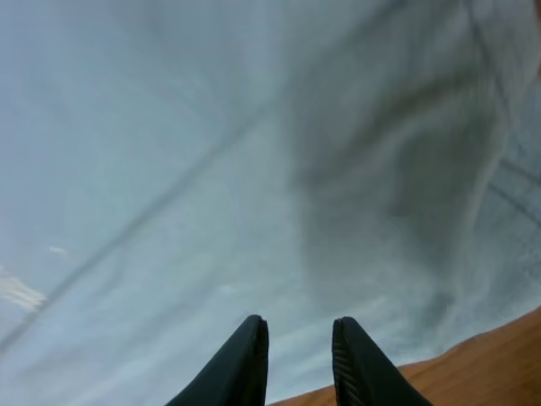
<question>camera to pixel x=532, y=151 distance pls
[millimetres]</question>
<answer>I'd say 114 millimetres.</answer>
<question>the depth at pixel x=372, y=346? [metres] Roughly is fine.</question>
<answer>Maybe 0.07 metres.</answer>
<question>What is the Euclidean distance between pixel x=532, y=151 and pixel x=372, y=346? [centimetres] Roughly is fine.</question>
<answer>Around 9 centimetres.</answer>
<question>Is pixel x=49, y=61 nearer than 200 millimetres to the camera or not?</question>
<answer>Yep</answer>
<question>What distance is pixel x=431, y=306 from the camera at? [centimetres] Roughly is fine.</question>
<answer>About 16 centimetres from the camera.</answer>
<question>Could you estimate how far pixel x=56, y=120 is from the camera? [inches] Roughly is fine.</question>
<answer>Roughly 6 inches.</answer>
